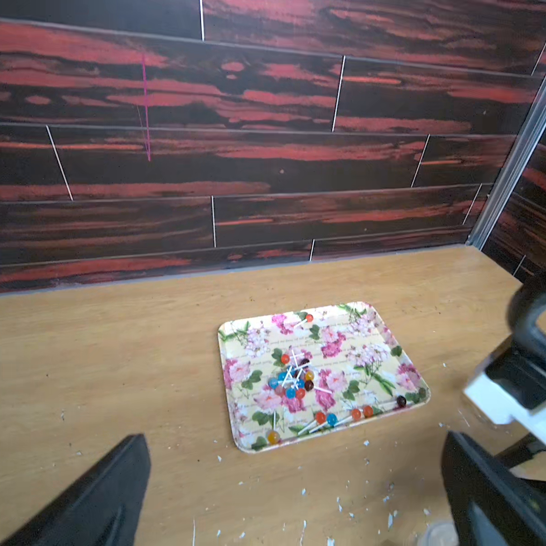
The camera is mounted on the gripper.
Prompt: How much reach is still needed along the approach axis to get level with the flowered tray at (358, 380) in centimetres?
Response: 29.2 cm.

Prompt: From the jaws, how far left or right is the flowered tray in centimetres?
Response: Roughly 10.7 cm right for the flowered tray.

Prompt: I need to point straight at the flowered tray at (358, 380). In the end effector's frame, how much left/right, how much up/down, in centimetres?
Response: The gripper should go 10.7 cm right and 25.9 cm down.

